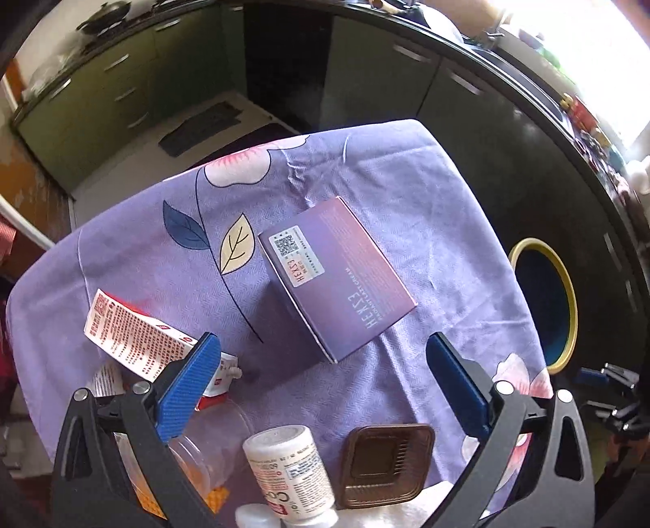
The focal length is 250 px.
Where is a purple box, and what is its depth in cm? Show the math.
Location: (337, 280)
Endpoints: (296, 215), (375, 336)
Apparent span = √((375 - 296)² + (336 - 215)²) = 145 px
Real span ≈ 7.5 cm
Depth = focal length · real span / apparent span = 250 · 7.5 / 145 = 12.9 cm
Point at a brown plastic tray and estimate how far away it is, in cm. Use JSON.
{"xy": [386, 463], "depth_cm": 15.0}
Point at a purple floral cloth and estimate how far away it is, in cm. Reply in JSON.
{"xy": [366, 183], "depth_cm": 23.4}
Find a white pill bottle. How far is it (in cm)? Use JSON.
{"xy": [289, 471], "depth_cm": 10.9}
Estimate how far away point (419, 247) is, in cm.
22.2
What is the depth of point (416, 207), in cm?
23.5
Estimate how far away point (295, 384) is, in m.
0.169
